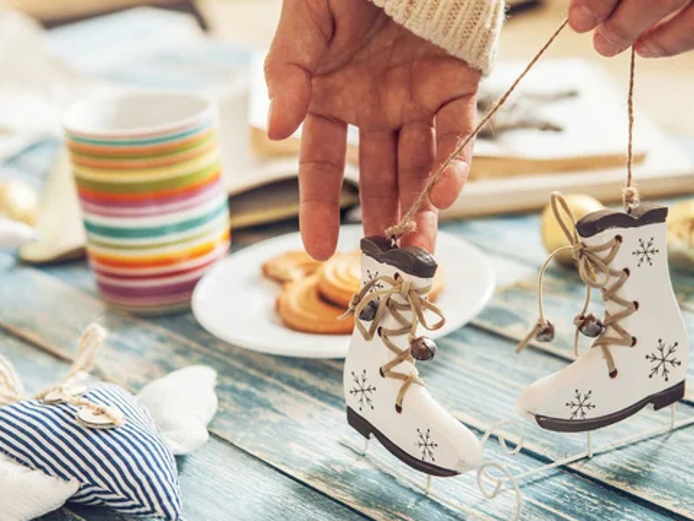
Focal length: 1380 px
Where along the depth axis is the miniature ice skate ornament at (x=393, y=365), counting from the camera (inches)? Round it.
Roughly 22 in
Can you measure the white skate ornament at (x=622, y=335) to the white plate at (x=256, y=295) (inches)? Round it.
Roughly 9 in
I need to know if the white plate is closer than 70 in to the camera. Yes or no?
Yes
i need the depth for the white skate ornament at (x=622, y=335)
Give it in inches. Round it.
Roughly 22 in
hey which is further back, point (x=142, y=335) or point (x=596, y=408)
Point (x=142, y=335)
